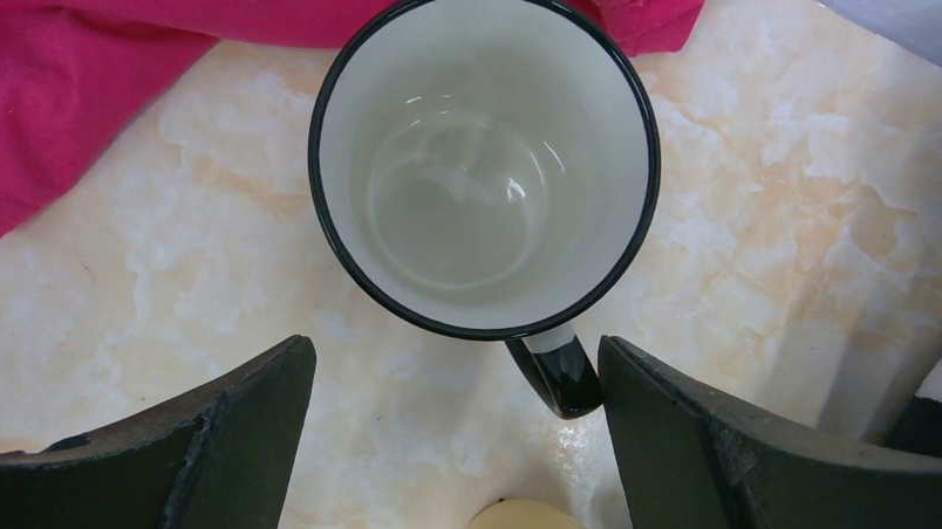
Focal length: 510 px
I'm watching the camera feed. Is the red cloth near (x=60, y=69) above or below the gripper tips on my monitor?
above
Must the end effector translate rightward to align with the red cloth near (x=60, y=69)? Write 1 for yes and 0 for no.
0
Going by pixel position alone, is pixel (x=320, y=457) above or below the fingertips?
below
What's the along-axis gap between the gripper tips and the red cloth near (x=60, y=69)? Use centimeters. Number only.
10
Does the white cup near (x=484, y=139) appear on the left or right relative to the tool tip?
right
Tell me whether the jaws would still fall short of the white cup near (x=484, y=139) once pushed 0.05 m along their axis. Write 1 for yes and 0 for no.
1
